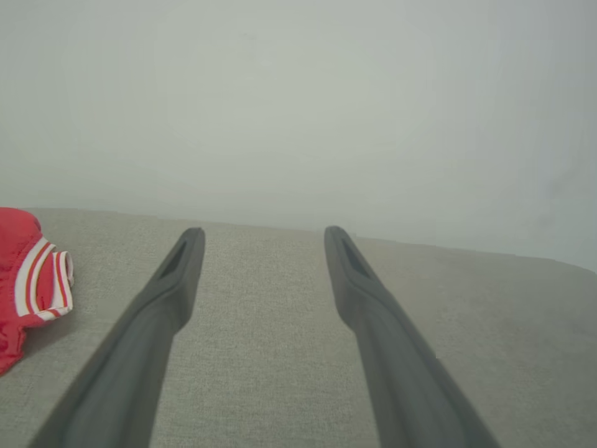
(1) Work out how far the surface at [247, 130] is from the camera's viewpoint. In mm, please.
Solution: It's 571 millimetres away.
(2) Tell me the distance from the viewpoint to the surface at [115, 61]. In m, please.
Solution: 0.489 metres from the camera.
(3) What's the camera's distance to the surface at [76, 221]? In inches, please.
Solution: It's 16.2 inches away.
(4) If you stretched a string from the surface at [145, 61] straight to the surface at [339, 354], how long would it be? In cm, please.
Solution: 54.4 centimetres or so.
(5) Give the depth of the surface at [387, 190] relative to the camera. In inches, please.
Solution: It's 26.3 inches away.
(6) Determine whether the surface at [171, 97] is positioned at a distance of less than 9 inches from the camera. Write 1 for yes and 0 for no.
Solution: 0
